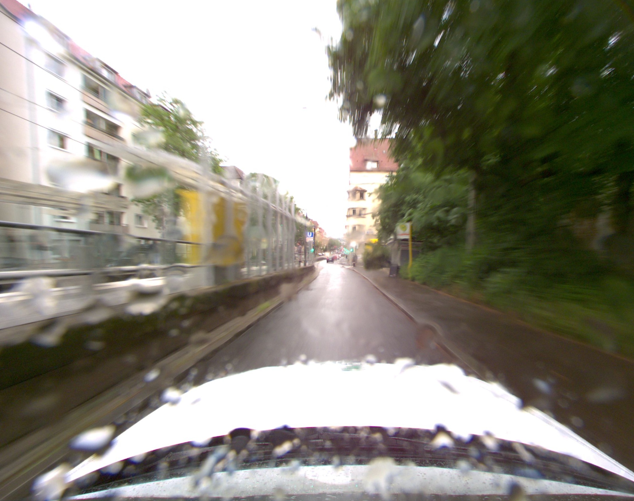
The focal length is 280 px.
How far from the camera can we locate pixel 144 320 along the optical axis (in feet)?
11.9

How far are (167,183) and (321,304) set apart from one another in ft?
17.4

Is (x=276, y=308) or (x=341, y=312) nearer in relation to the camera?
(x=341, y=312)

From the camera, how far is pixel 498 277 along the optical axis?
7656 millimetres

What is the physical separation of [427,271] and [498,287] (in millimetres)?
4965

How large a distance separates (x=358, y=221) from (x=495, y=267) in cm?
4260

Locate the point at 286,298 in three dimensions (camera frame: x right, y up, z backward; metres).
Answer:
(-1.08, -1.72, -10.13)

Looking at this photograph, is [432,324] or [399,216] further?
[399,216]

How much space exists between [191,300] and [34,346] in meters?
2.31

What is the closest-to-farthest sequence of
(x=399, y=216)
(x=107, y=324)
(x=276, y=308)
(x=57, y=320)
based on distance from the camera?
(x=57, y=320) < (x=107, y=324) < (x=276, y=308) < (x=399, y=216)

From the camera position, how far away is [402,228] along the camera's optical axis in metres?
16.0

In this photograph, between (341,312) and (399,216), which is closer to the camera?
(341,312)

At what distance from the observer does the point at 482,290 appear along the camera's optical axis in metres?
7.82

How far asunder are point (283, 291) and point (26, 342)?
9577 mm

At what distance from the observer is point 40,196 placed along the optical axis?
11.8 metres

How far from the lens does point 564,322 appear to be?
4.46 m

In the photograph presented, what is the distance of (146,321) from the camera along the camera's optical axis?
374 centimetres

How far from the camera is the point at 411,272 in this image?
15422mm

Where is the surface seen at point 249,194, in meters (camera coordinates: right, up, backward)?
(-1.88, 1.59, -8.10)

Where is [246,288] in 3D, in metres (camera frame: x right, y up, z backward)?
(-1.80, -0.97, -7.31)

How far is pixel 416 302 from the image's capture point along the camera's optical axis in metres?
8.25

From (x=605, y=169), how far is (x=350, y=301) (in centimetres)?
857

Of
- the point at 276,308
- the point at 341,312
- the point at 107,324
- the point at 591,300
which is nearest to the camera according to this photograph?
the point at 107,324
